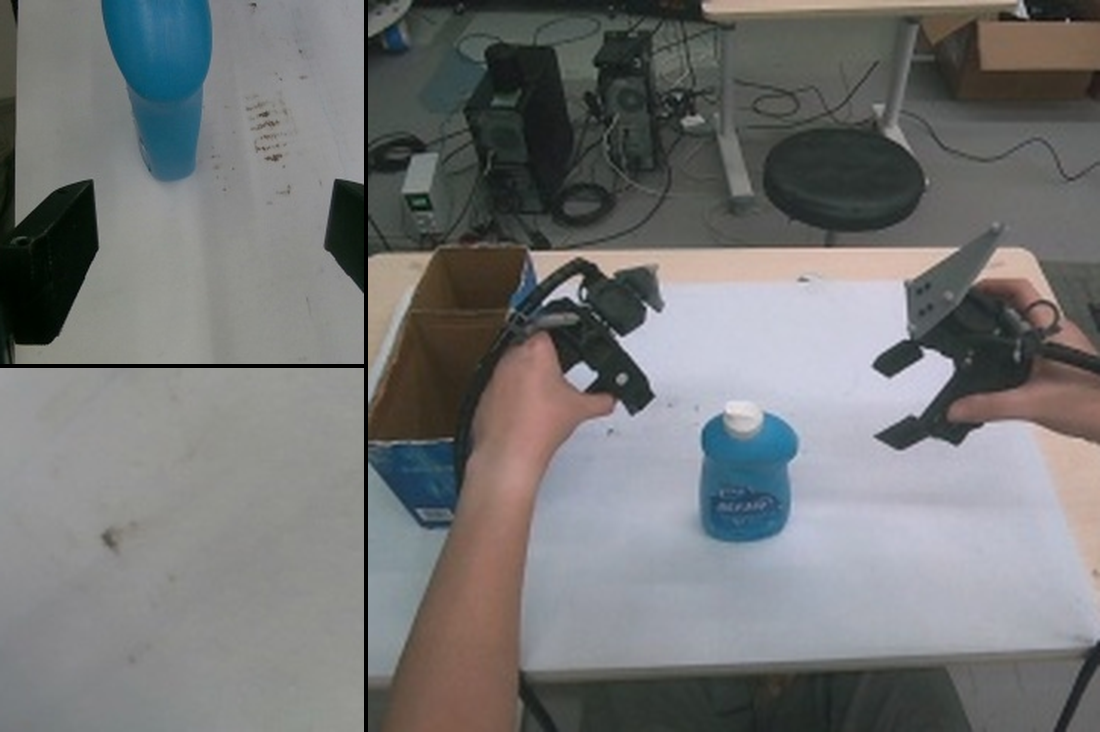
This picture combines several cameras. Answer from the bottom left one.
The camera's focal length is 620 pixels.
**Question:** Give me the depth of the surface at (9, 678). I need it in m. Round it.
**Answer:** 0.22 m

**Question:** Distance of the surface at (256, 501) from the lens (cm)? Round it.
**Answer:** 21 cm

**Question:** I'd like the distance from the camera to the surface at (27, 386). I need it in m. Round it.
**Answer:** 0.21 m

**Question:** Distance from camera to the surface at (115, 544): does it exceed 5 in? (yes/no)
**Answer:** yes

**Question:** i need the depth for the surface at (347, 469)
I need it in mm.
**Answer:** 210 mm

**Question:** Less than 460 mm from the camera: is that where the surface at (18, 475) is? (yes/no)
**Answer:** yes

